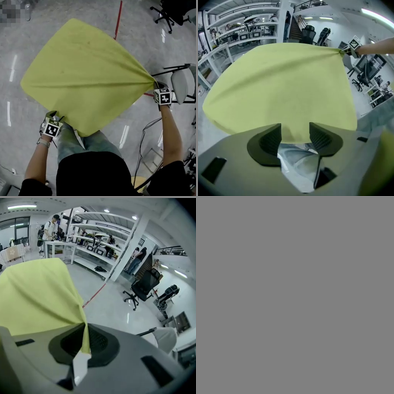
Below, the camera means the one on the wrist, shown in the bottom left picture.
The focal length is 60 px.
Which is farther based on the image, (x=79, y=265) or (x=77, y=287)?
(x=79, y=265)

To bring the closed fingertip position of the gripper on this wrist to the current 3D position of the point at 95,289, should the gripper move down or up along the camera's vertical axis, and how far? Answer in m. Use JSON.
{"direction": "up", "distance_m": 0.200}

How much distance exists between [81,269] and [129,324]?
2.094m

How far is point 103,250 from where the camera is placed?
1.464m

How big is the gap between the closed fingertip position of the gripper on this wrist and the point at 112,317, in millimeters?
1111

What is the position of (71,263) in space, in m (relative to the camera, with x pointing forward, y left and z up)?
(1.802, 0.934, 1.221)

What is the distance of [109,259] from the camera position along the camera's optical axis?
171.8cm

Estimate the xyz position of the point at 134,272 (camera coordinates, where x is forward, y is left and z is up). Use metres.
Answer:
(3.311, -2.334, 1.468)

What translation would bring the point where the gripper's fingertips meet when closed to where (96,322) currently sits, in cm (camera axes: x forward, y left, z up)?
(81.2, -1.5, -38.1)

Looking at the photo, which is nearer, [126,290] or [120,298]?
[120,298]

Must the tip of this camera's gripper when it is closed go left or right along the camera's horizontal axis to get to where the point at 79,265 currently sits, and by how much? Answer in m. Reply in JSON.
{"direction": "left", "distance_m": 0.646}

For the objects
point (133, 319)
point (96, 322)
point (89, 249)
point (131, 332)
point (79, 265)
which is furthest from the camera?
point (79, 265)

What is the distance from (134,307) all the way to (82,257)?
2.752 metres

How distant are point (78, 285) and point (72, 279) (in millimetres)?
264

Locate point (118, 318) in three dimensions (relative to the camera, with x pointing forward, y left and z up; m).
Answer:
(1.148, -0.423, -0.455)

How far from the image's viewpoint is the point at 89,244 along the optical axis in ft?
4.811

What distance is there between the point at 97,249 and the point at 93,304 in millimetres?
1615

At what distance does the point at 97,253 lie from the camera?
5.149 ft

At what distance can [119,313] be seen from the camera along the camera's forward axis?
1.243 m

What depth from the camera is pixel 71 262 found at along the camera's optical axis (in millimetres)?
1770

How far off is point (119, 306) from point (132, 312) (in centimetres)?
45.9

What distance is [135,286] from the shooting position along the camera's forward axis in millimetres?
1553

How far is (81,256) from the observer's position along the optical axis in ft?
7.158

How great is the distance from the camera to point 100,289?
4.929 feet

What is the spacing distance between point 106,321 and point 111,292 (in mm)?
838

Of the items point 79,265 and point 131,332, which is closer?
point 131,332

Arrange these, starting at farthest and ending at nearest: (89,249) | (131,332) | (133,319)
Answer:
(89,249), (133,319), (131,332)
